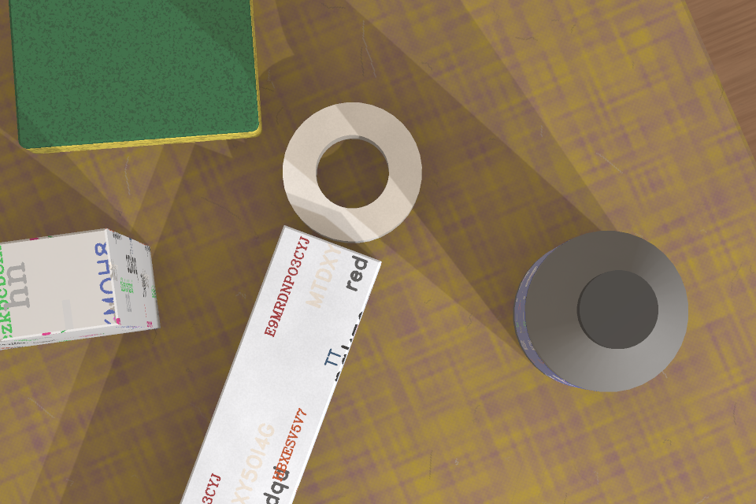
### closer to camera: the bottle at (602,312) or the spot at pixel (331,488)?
The bottle at (602,312)

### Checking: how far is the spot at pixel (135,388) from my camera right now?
1.092 meters

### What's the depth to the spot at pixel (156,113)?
1.061 meters

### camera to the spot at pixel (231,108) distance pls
1.061 meters

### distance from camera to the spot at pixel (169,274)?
1.094 meters

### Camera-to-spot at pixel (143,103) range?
1.061 meters

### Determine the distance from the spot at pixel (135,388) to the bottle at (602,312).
0.248 meters

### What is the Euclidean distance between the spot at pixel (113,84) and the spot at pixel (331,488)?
0.201 meters

